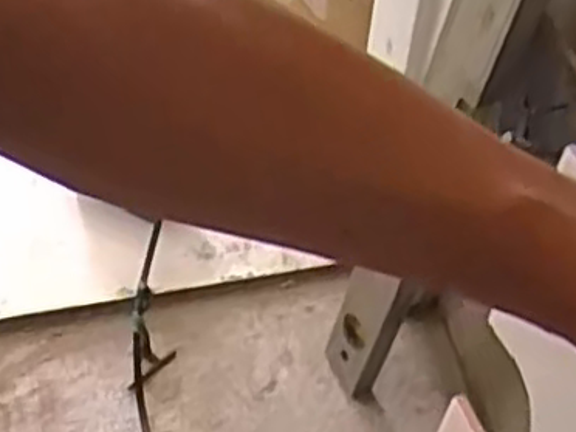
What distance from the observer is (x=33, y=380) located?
0.787 m

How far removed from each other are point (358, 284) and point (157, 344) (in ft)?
0.630

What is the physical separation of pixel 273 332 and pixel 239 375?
53 millimetres

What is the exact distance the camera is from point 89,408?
778 millimetres

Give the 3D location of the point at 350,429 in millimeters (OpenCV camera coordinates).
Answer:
(51, 175, 783)

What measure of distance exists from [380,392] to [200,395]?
0.498ft

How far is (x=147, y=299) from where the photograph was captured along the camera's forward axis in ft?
2.715

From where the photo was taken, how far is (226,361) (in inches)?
31.81

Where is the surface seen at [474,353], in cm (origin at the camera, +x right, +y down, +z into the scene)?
(15.6, 11.7, 82.0)

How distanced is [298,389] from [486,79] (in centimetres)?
34.7

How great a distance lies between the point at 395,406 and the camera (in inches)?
31.83

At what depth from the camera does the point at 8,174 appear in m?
0.855

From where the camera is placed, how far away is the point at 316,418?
0.785 m

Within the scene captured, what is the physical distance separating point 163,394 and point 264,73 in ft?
1.800

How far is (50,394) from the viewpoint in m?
0.783

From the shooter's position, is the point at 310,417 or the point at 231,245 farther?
the point at 231,245

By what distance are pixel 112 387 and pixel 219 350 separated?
0.098m

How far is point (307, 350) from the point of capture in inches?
32.28

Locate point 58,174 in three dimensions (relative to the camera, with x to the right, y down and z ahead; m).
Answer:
(-0.072, -0.013, 0.293)
